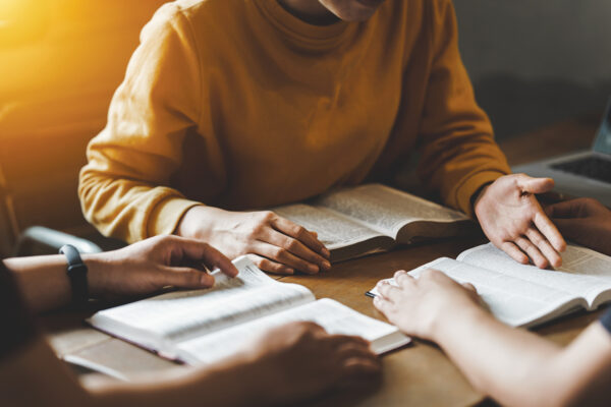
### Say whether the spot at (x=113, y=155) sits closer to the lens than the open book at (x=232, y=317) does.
no

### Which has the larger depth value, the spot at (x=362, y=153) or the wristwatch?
It's the spot at (x=362, y=153).

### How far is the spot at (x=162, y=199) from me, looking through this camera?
Roughly 112.5 cm from the viewpoint.

